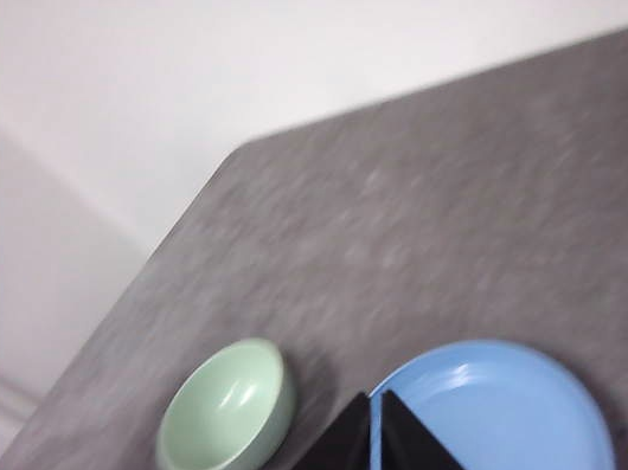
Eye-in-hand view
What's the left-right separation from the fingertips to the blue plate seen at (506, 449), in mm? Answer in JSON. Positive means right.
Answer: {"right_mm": 92}
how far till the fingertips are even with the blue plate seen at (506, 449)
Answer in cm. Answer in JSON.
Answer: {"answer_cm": 20}
